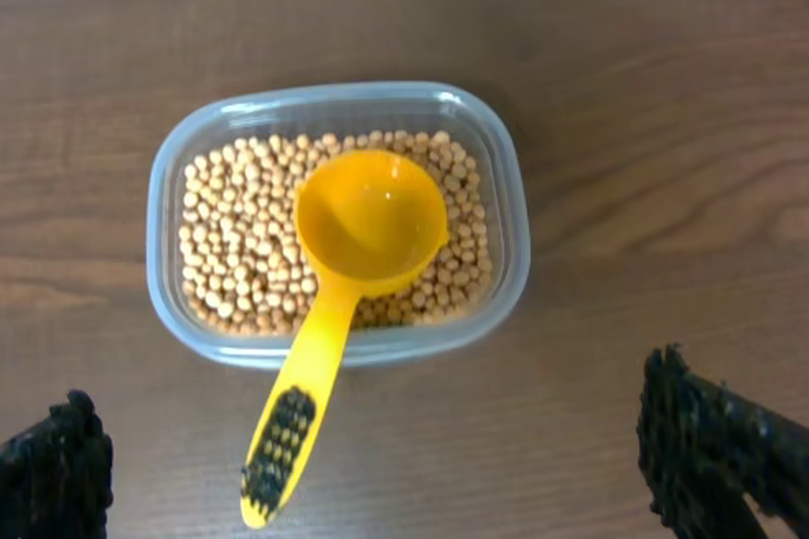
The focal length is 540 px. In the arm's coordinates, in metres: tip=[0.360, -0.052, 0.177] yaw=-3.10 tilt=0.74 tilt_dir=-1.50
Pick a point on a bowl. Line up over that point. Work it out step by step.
Bowl: pixel (343, 109)
Spot straight below the gripper: (366, 419)
Error right in the image ~ -0.008 m
Error up in the image ~ 0.134 m
Image right, in the arm's axes = (cos(yaw), sin(yaw)) = (cos(-3.10), sin(-3.10)) = (-0.999, -0.042)
Image up, in the arm's axes = (-sin(yaw), cos(yaw)) = (0.042, -0.999)
Move = error right * image right + error up * image up = -0.008 * (-0.999, -0.042) + 0.134 * (0.042, -0.999) = (0.014, -0.134) m
Target = tip + move = (0.360, -0.052) + (0.014, -0.134) = (0.374, -0.186) m
Length of the move = sqrt(0.014**2 + (-0.134)**2) = 0.135 m
Lined up already (within 0.02 m)? 0.135 >= 0.02, so no
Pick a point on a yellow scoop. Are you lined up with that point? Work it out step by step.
Yellow scoop: pixel (368, 210)
Spot straight below the gripper: (366, 419)
Error right in the image ~ 0.002 m
Error up in the image ~ 0.091 m
Image right, in the arm's axes = (cos(yaw), sin(yaw)) = (cos(-3.10), sin(-3.10)) = (-0.999, -0.042)
Image up, in the arm's axes = (-sin(yaw), cos(yaw)) = (0.042, -0.999)
Move = error right * image right + error up * image up = 0.002 * (-0.999, -0.042) + 0.091 * (0.042, -0.999) = (0.002, -0.091) m
Target = tip + move = (0.360, -0.052) + (0.002, -0.091) = (0.362, -0.143) m
Length of the move = sqrt(0.002**2 + (-0.091)**2) = 0.091 m
Lined up (within 0.02 m)? 0.091 >= 0.02, so no
